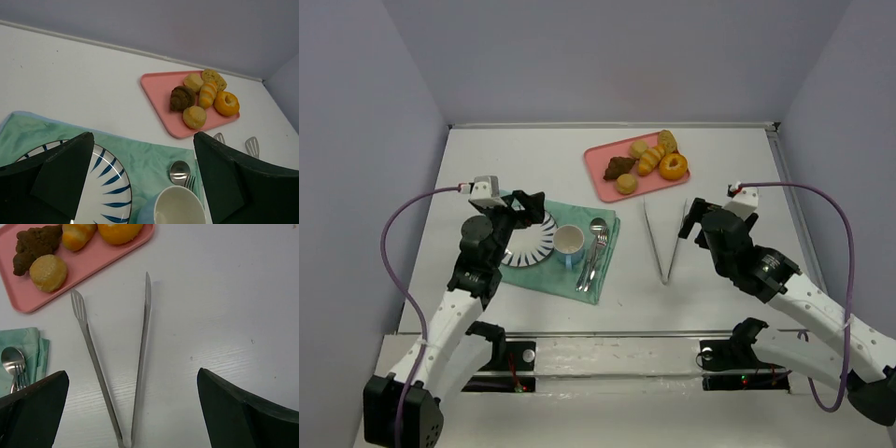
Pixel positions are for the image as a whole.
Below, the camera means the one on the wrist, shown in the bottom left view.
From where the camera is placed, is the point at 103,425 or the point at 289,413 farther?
the point at 103,425

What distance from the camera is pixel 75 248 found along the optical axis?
1.364 ft

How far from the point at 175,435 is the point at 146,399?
65 millimetres

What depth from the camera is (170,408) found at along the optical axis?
324 mm

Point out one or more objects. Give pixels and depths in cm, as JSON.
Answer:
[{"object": "bun", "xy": [48, 272], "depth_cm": 38.4}, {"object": "pastry", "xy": [36, 245], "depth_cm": 39.7}]

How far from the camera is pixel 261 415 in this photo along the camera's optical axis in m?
0.07

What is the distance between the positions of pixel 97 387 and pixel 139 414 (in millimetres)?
79

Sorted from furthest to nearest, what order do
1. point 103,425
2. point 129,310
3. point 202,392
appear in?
1. point 129,310
2. point 103,425
3. point 202,392

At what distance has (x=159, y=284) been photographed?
0.39 meters

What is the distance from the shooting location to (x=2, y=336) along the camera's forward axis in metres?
0.40

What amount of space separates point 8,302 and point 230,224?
17.10 inches

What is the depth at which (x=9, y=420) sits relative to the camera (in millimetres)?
80

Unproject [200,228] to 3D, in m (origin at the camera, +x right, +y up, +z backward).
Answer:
(0.090, 0.188, -0.407)

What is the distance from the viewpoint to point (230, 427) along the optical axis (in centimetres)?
9.8

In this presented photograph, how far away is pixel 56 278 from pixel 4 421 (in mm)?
355

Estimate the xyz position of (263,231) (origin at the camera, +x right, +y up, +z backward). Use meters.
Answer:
(0.187, 0.172, -0.385)

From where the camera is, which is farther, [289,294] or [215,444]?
[289,294]

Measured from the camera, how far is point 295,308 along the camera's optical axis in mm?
337
